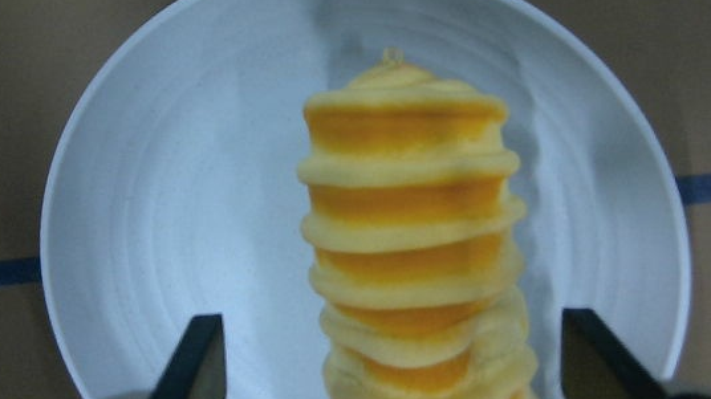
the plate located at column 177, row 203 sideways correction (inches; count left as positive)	2.8
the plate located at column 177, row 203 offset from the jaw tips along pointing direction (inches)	2.5
